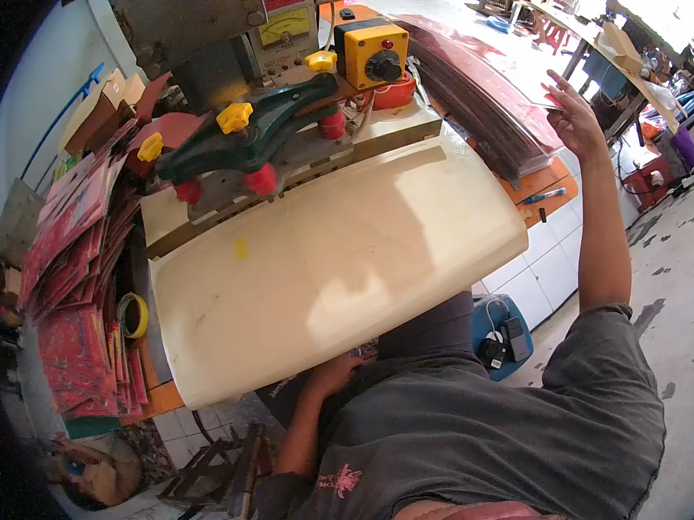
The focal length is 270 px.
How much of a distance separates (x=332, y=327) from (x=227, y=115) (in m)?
0.301

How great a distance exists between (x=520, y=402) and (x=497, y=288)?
1118mm

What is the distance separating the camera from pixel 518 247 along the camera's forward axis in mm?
397

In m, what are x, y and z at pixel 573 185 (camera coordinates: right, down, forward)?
(0.496, -0.166, 0.416)

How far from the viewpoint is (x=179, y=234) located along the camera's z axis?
0.382 m

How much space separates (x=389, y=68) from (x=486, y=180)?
28.3 cm

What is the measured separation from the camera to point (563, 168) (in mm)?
434

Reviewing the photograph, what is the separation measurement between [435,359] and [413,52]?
0.721 meters

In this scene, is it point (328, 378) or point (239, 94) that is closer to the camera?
point (239, 94)

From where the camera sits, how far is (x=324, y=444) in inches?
15.02

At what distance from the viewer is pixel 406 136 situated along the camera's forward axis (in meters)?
0.422

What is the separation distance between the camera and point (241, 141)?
253 millimetres

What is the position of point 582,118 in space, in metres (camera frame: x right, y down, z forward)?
(0.355, -0.221, 0.244)

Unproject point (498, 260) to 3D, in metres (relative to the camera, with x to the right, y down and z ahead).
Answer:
(0.253, 0.002, 0.395)

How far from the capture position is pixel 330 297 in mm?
385

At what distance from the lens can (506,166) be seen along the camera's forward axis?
434 mm

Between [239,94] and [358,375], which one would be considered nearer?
[239,94]

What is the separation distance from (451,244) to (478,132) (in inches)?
10.61

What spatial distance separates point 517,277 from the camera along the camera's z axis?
117.9 cm

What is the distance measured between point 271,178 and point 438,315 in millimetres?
437
